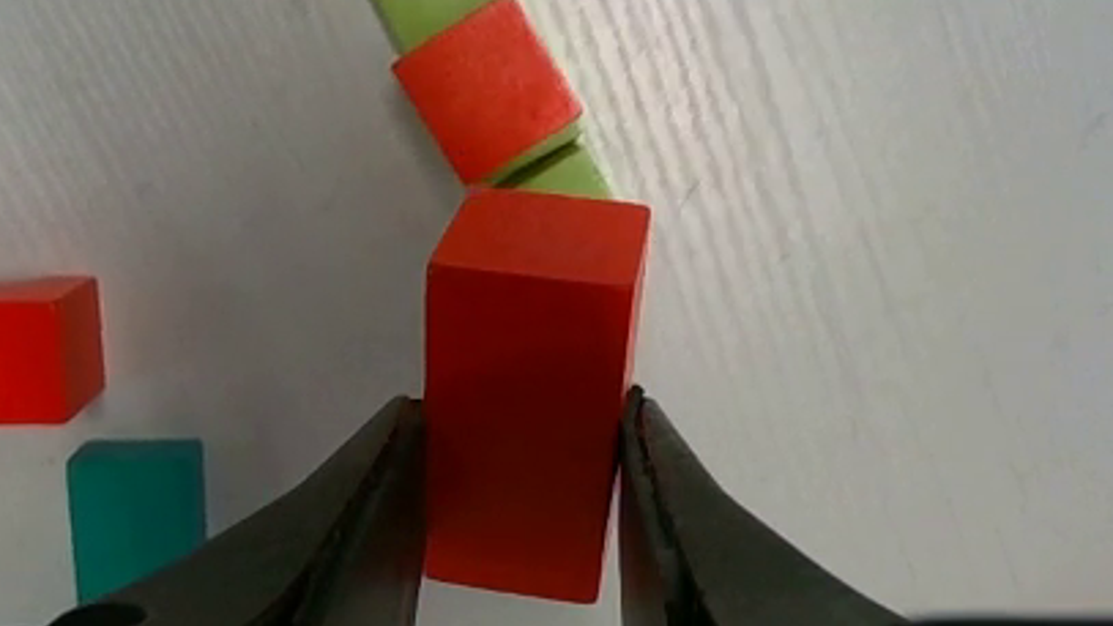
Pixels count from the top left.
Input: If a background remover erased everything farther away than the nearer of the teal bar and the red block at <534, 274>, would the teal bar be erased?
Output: yes
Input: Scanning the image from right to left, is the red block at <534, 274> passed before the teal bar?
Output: yes
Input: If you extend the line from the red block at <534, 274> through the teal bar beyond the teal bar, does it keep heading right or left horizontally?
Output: left
